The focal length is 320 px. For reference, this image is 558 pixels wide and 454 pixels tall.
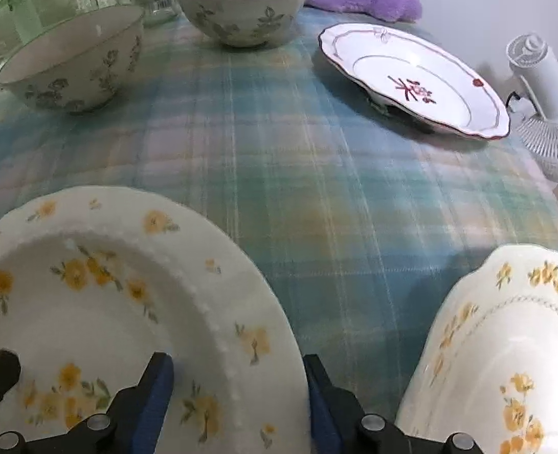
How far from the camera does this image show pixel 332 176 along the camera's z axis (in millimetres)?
188

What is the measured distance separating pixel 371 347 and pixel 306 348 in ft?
0.103

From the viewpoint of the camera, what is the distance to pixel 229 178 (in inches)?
7.15

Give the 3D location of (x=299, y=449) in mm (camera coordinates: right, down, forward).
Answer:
(9, 70, 83)

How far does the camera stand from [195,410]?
100 mm

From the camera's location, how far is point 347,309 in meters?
0.144

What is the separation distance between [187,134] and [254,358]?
6.21 inches

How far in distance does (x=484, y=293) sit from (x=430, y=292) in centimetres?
3.6

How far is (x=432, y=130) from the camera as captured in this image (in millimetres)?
215

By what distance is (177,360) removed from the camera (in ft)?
0.365

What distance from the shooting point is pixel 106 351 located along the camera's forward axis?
4.57 inches

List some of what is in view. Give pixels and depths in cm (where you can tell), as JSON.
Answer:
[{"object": "red-trimmed plate", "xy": [417, 79], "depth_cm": 26.5}, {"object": "scalloped yellow-flowered plate", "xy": [518, 392]}]

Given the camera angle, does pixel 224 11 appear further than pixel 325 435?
Yes

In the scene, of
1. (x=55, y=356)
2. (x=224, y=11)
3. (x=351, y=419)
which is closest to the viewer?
(x=351, y=419)

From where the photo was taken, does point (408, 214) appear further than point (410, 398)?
Yes

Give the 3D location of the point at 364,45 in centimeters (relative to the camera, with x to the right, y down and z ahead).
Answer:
(8.9, -18.1, 26.8)

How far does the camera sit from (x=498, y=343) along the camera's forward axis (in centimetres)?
13.1

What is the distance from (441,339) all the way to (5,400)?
0.204 m
